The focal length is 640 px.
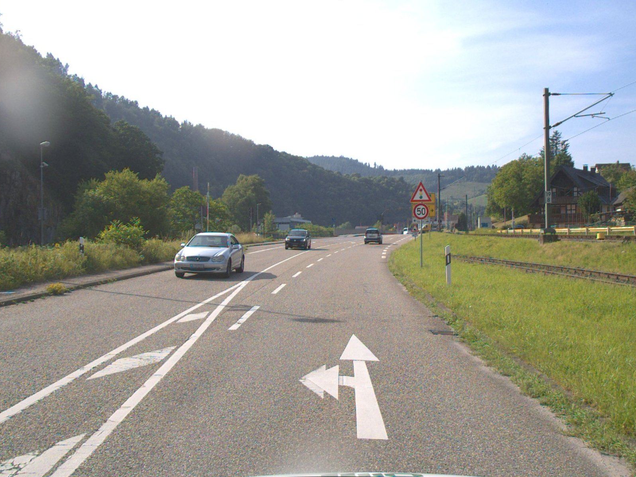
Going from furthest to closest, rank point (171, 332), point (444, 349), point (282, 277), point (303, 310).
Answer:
1. point (282, 277)
2. point (303, 310)
3. point (171, 332)
4. point (444, 349)

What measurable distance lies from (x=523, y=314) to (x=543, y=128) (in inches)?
1049

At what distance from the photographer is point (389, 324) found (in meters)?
10.3

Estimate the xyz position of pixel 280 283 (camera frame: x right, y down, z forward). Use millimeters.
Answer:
(-1025, 1152, 17390)

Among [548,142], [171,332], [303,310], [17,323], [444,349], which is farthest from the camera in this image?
[548,142]

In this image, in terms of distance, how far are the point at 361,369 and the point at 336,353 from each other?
779mm

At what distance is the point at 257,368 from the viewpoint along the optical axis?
6901 millimetres

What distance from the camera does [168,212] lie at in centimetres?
6405

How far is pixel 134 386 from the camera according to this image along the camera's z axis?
596 cm

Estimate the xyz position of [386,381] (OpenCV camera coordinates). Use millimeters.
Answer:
(675, 1344, 6305)

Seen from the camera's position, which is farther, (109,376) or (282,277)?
(282,277)

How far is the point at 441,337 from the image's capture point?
9.22 meters

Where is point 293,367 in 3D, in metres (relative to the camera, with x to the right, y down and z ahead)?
(-0.26, 1.33, 6.96)

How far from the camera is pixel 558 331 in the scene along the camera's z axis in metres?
7.83

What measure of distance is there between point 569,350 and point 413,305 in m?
5.83

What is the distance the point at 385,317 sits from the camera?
11.2m

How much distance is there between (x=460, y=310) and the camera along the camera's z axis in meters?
11.0

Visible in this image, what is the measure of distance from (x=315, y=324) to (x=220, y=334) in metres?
1.67

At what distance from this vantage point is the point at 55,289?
1471 centimetres

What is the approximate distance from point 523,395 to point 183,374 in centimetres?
334

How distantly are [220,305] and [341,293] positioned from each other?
3.56 m

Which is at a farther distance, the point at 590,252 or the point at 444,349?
the point at 590,252

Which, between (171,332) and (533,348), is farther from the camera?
(171,332)
